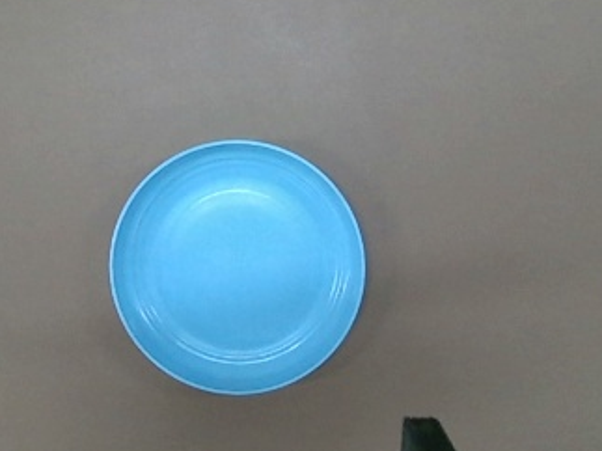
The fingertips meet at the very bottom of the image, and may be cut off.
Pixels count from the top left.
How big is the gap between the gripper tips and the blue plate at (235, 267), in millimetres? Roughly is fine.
410
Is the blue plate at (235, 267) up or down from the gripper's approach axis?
down
